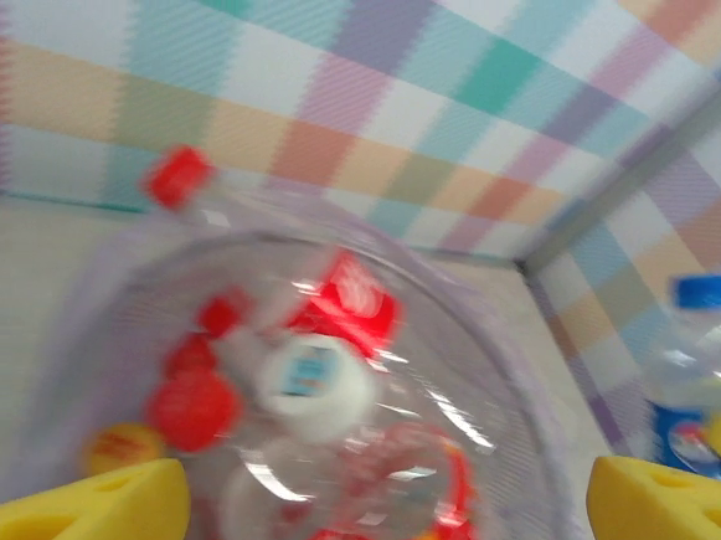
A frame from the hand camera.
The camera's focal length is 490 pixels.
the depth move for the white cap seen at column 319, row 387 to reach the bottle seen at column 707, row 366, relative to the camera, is farther
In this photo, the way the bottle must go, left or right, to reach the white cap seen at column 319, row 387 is left.
